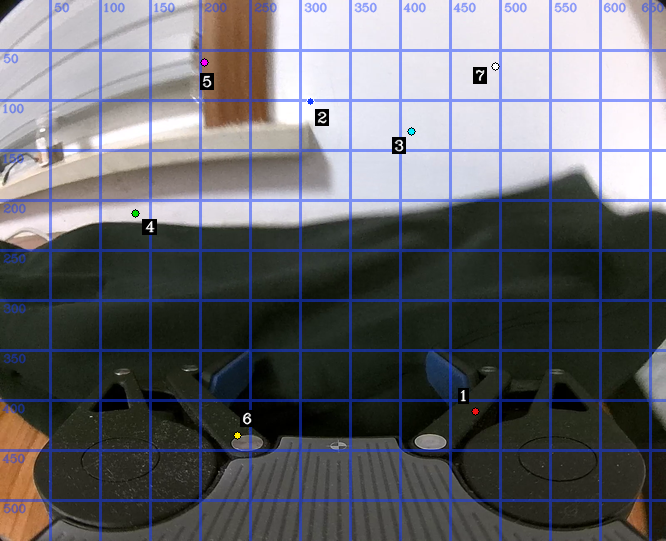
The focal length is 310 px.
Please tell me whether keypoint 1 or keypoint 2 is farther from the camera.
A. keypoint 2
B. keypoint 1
A
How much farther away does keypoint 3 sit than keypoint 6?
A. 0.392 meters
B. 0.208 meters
B
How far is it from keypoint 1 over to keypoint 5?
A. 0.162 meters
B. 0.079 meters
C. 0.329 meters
C
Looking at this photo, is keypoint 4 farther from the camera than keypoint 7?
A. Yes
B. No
A
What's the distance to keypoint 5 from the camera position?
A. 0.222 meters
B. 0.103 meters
A
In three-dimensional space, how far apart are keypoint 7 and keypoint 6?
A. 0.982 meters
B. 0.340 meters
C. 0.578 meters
B
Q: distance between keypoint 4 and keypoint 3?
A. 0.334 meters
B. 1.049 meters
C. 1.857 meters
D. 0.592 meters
A
